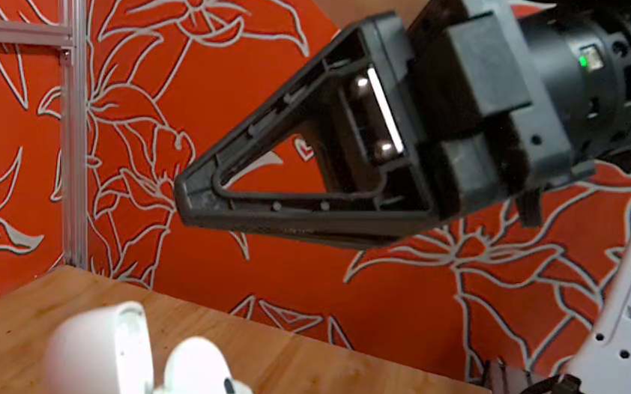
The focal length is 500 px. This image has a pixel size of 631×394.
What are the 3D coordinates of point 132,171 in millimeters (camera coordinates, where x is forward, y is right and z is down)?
(874, -336, -46)

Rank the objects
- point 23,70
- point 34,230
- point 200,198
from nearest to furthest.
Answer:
point 200,198, point 23,70, point 34,230

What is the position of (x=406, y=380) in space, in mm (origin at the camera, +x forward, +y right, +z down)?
(700, 110, 225)

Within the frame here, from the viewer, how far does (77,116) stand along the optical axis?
864 mm

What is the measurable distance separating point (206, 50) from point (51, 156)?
0.339m

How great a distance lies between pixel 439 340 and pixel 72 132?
0.701m

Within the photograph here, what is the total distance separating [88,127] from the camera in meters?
0.879

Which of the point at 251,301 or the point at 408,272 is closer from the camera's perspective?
the point at 408,272

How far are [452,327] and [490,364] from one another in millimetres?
68

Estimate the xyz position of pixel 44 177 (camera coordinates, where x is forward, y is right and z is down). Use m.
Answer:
(0.831, -0.490, -0.036)

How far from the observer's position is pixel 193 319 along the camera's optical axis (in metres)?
0.753

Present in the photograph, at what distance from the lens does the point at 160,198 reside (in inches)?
34.29

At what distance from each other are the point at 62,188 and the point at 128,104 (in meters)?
0.203

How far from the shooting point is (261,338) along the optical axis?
28.98 inches

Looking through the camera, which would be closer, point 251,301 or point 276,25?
point 276,25

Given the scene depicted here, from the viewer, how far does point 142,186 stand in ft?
2.871

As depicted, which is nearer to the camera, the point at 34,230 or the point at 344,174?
the point at 344,174

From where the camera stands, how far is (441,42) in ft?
0.523

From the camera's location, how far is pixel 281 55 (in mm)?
772

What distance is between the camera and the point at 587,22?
0.661 ft

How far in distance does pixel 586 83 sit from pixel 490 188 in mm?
58

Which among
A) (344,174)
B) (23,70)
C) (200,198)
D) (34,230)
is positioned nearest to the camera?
(200,198)

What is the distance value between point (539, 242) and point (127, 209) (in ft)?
2.140
